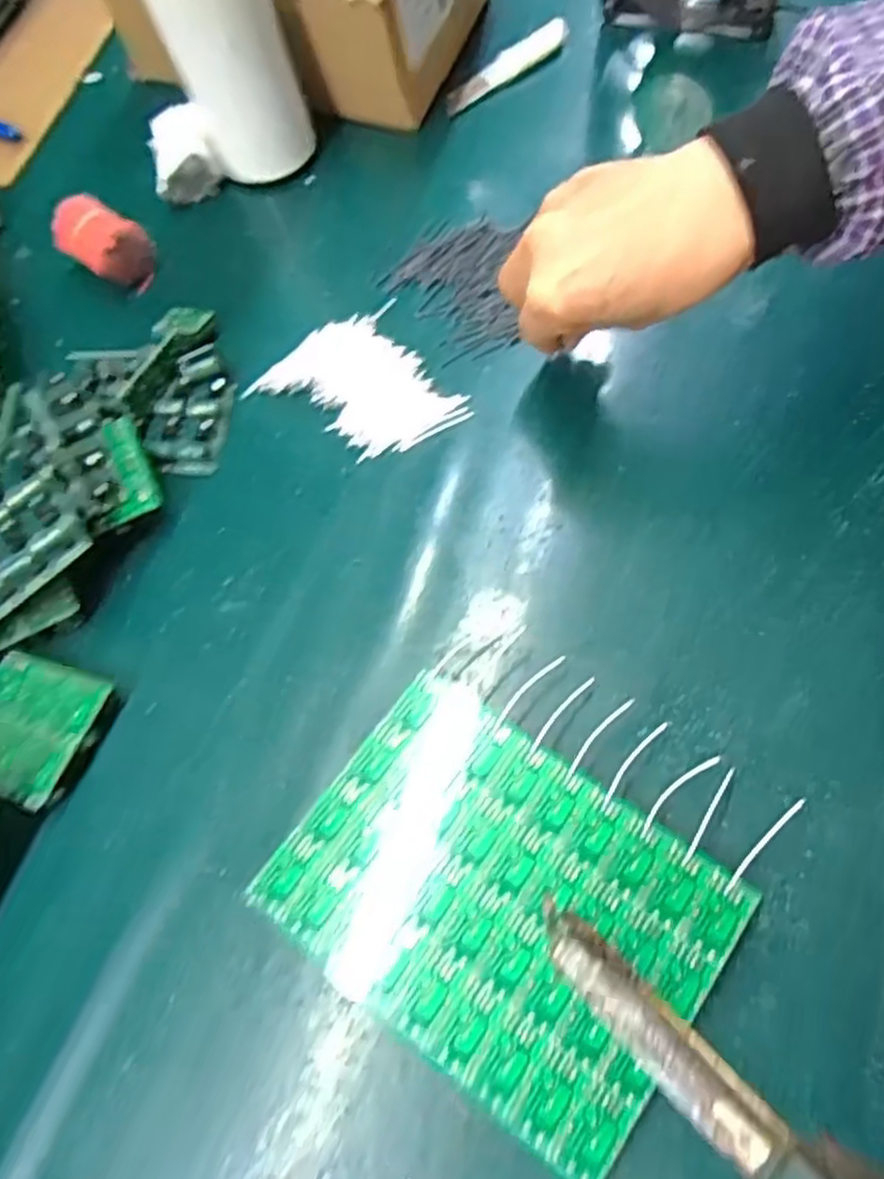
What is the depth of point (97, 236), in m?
0.439
